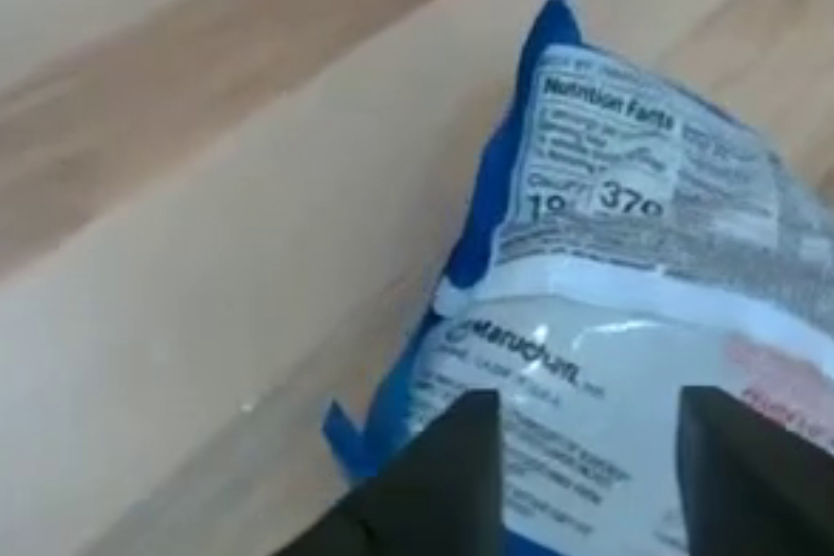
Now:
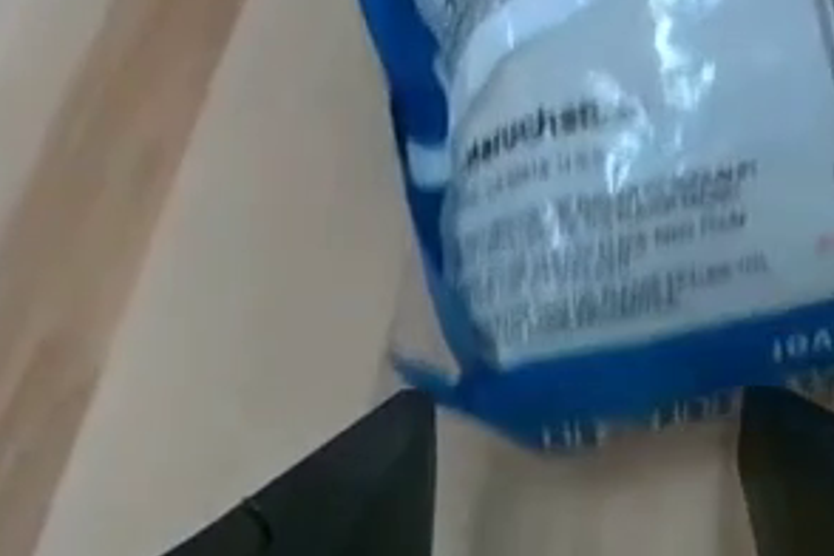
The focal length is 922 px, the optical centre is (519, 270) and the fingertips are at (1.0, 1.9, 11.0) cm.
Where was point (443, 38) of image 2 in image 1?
[514, 224]
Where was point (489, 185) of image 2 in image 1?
[479, 357]
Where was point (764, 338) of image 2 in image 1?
out of view
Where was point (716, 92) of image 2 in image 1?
[643, 423]
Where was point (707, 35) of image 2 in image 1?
[660, 387]
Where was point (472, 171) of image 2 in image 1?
[474, 335]
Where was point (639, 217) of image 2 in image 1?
[549, 454]
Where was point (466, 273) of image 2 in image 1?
[422, 395]
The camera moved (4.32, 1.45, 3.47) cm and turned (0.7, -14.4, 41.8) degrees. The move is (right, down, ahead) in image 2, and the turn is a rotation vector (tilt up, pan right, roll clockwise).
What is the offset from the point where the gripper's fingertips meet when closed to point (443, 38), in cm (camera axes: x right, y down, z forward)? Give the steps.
Match in image 1: (514, 224)
Lens distortion: small
Without the rotation = (514, 224) rotated by (-0.7, 14.4, -41.8) degrees = (703, 166)
Disparity in x = 703 - 443 = 260 px
Pixels from centre = 703 - 519 = 184 px
Depth = (focal length * move right - pixels from centre * move ahead) / disparity = (922 * 4.32 - 184 * 3.47) / 260 = (3983.04 - 638.48) / 260 = 3344.56 / 260 = 12.9 cm
Right of the camera = (x - centre x) * depth / focal length = (443 - 519) * 12.9 / 922 = -1.1 cm
Down from the camera = (y - centre y) * depth / focal length = (38 - 270) * 12.9 / 922 = -3.2 cm
Offset = (right, down, depth) - fingertips = (-1.1, -3.2, 12.9) - (1.0, 1.9, 11.0) = (-2.1, -5.1, 1.9) cm
Would closing now pinch that exact spot? no
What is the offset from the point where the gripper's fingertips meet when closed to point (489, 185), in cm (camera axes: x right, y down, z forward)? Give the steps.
Match in image 1: (479, 357)
Lens distortion: small
Without the rotation = (479, 357) rotated by (-0.7, 14.4, -41.8) degrees = (768, 292)
Disparity in x = 768 - 489 = 279 px
Pixels from centre = 768 - 519 = 249 px
Depth = (focal length * move right - pixels from centre * move ahead) / disparity = (922 * 4.32 - 249 * 3.47) / 279 = (3983.04 - 864.03) / 279 = 3119.01 / 279 = 11.2 cm
Right of the camera = (x - centre x) * depth / focal length = (489 - 519) * 11.2 / 922 = -0.4 cm
Down from the camera = (y - centre y) * depth / focal length = (185 - 270) * 11.2 / 922 = -1.0 cm
Offset = (right, down, depth) - fingertips = (-0.4, -1.0, 11.2) - (1.0, 1.9, 11.0) = (-1.4, -2.9, 0.2) cm
Would closing now pinch that exact spot? no
